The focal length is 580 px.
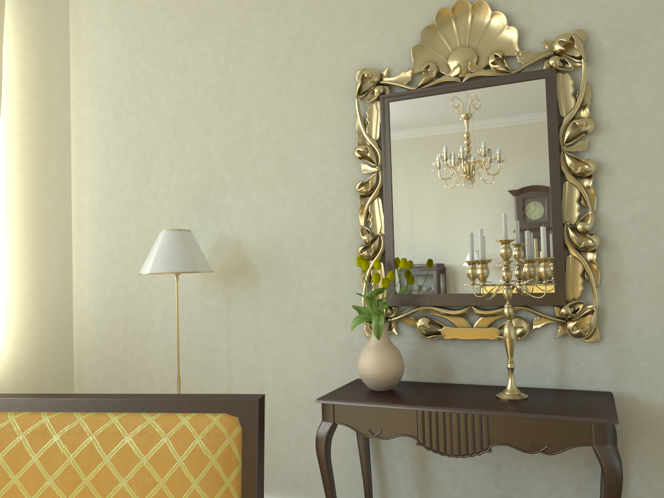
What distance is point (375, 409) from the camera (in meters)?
2.34

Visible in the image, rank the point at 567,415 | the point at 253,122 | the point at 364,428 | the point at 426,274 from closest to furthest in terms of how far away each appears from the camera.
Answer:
1. the point at 567,415
2. the point at 364,428
3. the point at 426,274
4. the point at 253,122

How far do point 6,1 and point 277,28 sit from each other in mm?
1899

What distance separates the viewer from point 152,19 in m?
3.53

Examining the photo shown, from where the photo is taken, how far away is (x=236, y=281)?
3.24 metres

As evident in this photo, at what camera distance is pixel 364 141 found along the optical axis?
9.60 feet

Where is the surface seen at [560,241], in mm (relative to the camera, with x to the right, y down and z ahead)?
(994, -32, 2501)

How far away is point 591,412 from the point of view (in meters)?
2.07

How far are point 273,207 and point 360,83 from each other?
80 cm

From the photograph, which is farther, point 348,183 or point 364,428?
point 348,183

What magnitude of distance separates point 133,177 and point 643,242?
9.24 ft

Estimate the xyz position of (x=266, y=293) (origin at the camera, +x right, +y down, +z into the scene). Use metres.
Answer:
(-0.36, 0.24, 3.16)

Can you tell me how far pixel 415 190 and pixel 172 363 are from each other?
5.82 feet

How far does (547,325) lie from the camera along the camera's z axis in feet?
8.43

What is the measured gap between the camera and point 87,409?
106cm

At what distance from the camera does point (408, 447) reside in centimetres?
281

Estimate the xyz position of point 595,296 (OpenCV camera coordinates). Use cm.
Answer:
(112, 20, 245)

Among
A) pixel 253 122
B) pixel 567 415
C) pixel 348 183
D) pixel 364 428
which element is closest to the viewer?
pixel 567 415

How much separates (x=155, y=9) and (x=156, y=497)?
3267 mm

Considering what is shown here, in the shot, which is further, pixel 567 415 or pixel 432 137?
pixel 432 137

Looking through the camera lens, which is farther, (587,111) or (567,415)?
(587,111)

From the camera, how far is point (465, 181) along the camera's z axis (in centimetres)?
268

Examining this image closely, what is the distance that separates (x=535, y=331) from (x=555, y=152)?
0.80 metres
